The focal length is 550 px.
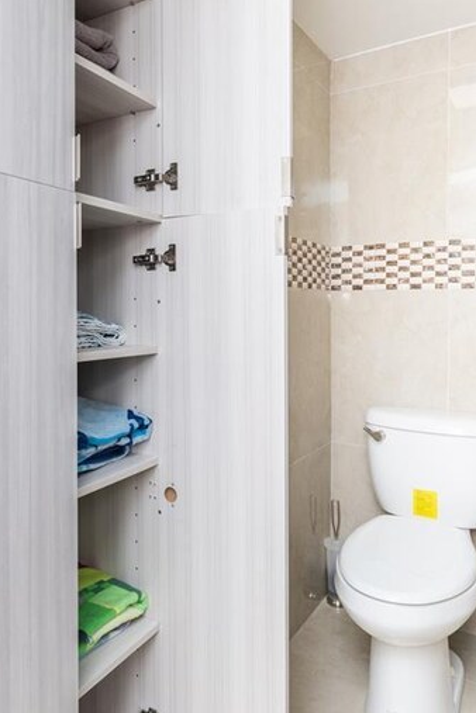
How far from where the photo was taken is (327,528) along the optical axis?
221cm

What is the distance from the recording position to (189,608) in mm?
1329

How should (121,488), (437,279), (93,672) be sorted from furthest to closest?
(437,279)
(121,488)
(93,672)

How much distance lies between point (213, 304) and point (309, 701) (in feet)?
4.10

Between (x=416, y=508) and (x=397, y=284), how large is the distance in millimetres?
786

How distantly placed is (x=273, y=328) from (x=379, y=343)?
1042 mm

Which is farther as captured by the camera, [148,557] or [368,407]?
[368,407]

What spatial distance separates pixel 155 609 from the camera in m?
1.38

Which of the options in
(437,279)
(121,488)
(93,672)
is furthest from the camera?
(437,279)

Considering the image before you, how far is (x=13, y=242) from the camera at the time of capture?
0.89 m

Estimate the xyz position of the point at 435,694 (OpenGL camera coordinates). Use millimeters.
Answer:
(521, -882, -1550)

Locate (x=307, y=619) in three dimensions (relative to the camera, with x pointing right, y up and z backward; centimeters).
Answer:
(25, -95, -211)

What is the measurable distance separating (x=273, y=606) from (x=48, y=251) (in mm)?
867

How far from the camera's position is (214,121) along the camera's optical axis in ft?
3.94

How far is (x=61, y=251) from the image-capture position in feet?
3.23

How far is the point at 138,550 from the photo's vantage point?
4.60ft

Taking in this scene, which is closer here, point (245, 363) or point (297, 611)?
point (245, 363)

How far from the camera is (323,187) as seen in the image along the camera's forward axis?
208cm

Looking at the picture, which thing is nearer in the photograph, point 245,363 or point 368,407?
point 245,363

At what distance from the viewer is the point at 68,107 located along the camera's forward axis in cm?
98

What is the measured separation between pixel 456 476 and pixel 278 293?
1.03 meters

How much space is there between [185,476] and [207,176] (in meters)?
0.69

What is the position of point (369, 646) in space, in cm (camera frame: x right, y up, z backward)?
(44, -97, -197)
